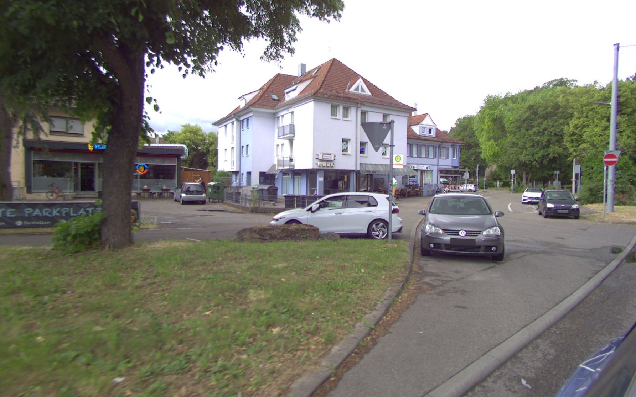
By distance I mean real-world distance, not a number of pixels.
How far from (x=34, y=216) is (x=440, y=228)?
41.4 feet

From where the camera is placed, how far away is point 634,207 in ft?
70.6

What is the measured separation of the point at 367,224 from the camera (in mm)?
10809

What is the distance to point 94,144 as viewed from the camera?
7910mm

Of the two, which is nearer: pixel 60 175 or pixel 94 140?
pixel 94 140

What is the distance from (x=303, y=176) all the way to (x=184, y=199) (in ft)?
40.1

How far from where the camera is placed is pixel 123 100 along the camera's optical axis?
292 inches

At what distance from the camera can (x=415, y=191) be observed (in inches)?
1583

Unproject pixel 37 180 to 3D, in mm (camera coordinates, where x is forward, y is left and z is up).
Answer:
(23926, 19522, 1180)

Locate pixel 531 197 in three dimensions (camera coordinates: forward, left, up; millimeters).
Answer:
(31250, -18417, 88)

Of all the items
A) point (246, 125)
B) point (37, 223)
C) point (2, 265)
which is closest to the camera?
point (2, 265)

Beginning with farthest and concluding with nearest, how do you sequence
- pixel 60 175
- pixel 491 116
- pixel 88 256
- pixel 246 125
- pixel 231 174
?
pixel 491 116 → pixel 231 174 → pixel 246 125 → pixel 60 175 → pixel 88 256

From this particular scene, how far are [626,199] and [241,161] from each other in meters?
33.2

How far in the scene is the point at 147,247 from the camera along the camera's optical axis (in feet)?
25.8

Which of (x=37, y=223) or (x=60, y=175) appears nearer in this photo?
(x=37, y=223)

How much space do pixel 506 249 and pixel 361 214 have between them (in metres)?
3.90

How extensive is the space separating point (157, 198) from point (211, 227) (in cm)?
1583

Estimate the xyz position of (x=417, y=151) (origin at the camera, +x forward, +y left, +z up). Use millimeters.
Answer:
(47830, -13336, 6140)

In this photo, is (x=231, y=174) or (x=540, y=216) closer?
(x=540, y=216)

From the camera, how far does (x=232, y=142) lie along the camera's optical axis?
40.3 metres

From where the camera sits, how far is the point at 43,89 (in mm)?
8430

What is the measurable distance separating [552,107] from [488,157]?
22.8 meters

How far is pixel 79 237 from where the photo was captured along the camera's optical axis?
24.1ft
